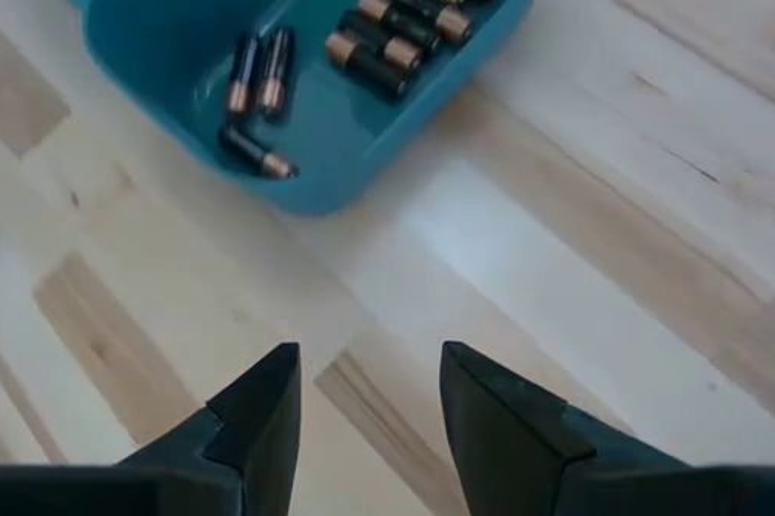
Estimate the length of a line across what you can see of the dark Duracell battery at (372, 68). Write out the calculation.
Physical span ≈ 5.0 cm
Edge pixels: (327, 41), (408, 90)
Span in pixels = √((408 - 327)² + (90 - 41)²) = 95 px
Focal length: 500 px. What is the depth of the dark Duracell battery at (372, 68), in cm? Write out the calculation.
Depth = focal length · physical span / span in pixels = 500 · 5.0 / 95 = 26.3 cm
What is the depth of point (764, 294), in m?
0.210
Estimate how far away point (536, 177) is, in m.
0.241
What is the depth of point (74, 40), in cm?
32.1
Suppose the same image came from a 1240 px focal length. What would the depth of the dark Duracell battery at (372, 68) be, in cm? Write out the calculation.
Depth = focal length · physical span / span in pixels = 1240 · 5.0 / 95 = 65.3 cm
